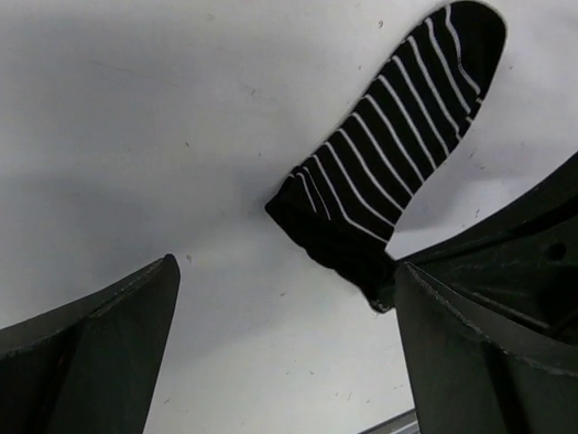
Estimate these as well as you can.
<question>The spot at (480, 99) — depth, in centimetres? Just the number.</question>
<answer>26.1</answer>
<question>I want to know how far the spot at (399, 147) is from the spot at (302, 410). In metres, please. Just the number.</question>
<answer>0.179</answer>
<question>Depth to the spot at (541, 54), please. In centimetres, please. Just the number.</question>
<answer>29.1</answer>
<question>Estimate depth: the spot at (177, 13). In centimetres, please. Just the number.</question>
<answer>15.5</answer>
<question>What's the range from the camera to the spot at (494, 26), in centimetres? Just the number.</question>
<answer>24.6</answer>
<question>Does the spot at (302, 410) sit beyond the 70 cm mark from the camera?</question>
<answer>nope</answer>
